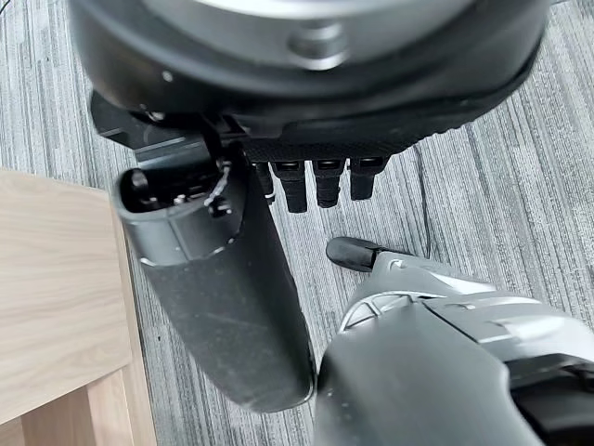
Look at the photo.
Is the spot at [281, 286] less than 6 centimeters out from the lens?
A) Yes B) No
B)
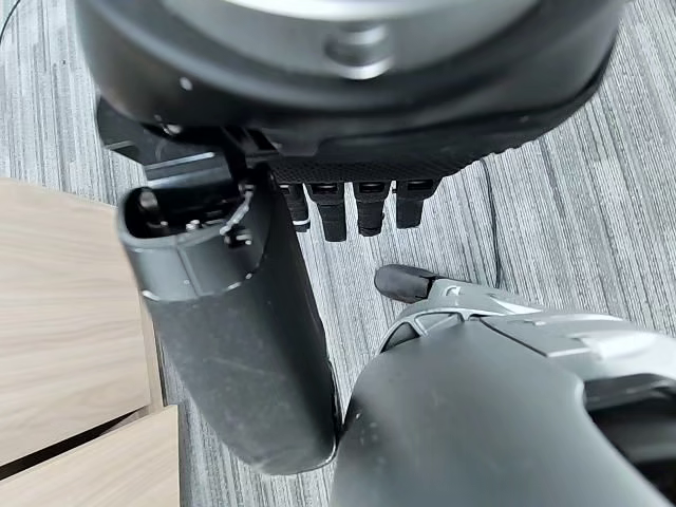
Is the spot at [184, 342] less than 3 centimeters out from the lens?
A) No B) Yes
A)
